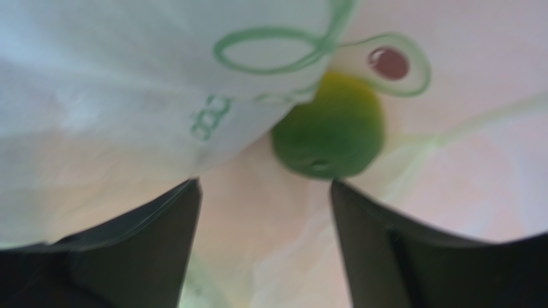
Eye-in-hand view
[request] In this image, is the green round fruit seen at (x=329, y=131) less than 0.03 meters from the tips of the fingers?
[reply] No
